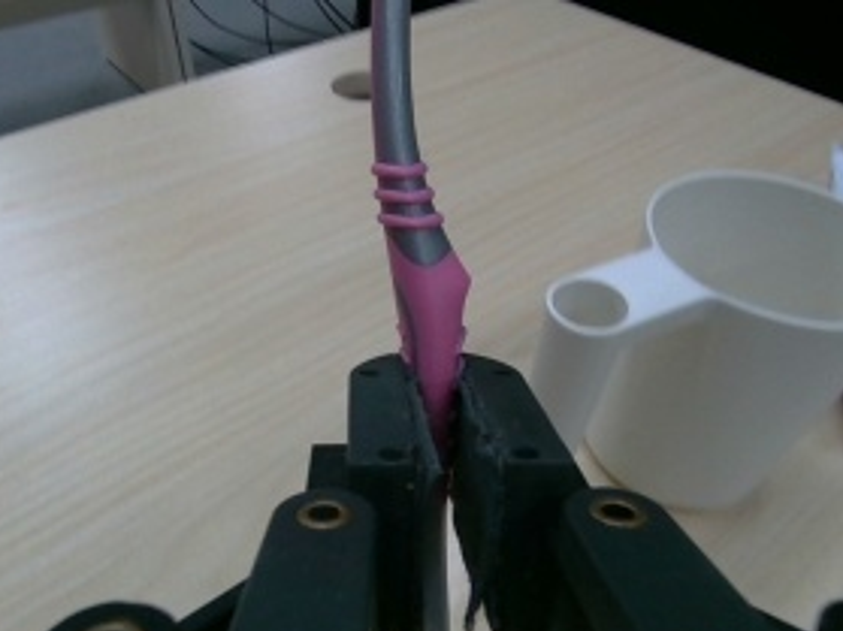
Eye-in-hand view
Operator: wondering how long the white cup is
No need to be exact.
Robot: around 11 cm
Operator: What's the camera's distance to the white cup? No need to be exact.
Robot: around 18 cm
